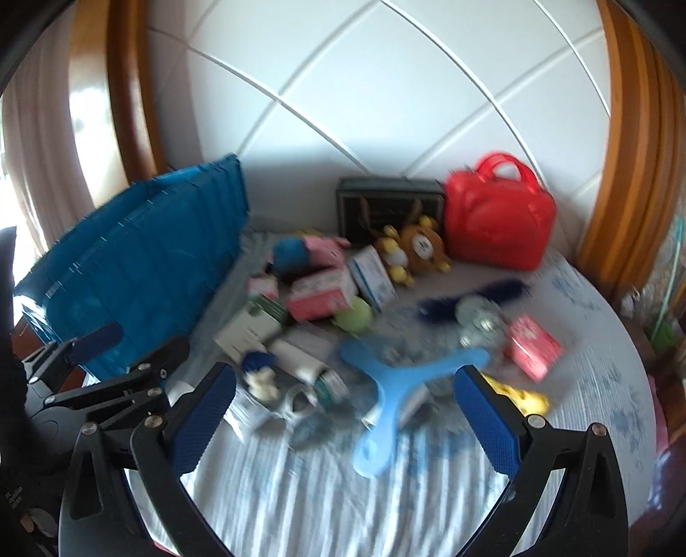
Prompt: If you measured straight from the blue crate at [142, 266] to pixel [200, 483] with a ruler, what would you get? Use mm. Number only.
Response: 353

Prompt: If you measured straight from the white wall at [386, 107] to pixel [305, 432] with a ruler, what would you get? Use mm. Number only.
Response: 762

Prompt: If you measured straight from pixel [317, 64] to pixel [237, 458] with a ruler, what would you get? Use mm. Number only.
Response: 891

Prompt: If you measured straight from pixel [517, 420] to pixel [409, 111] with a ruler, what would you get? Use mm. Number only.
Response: 741

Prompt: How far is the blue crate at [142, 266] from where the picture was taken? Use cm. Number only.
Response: 32.0

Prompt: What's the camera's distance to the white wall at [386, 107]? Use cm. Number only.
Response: 57.7

